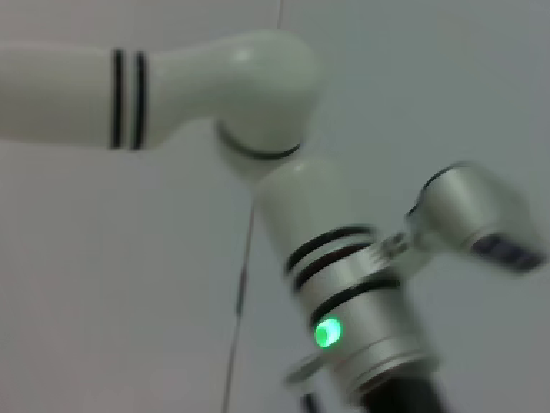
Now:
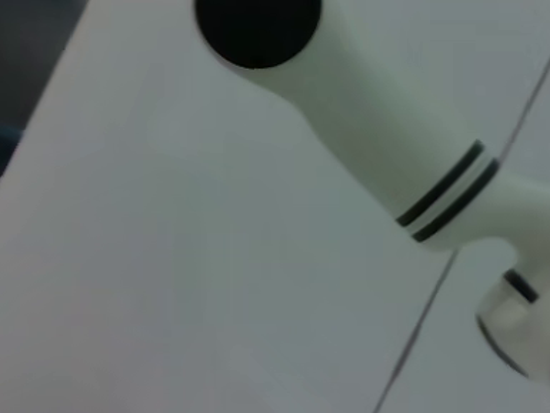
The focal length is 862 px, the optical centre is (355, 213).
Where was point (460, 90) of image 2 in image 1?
[216, 38]
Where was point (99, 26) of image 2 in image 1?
out of view
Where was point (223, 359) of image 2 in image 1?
[75, 354]
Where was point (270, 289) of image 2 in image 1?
[97, 277]
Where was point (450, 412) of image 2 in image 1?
[300, 331]
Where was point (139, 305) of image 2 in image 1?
out of view
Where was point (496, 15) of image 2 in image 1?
out of view
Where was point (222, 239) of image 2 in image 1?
[34, 246]
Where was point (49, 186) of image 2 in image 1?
out of view
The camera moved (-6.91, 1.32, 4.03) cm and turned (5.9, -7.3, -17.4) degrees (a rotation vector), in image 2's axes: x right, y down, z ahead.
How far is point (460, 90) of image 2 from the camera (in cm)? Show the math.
In image 1: (216, 38)
Lens distortion: small
Corrected for the turn = (216, 38) rotated by (-5.9, 7.3, 17.4) degrees = (371, 113)
Shift in x = 371 − 460 = -89 px
Pixels from centre = 371 − 355 = 16 px
Depth = (focal length × move right − pixels from centre × move ahead) / shift = (862 × (-6.91) − 16 × 4.03) / (-89) = (-5956.42 − 64.48) / (-89) = -6020.9 / (-89) = 67.7 cm
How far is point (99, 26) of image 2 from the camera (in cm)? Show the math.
In image 1: out of view, so can't triangulate
Depth by eye ≈ 65.3 cm
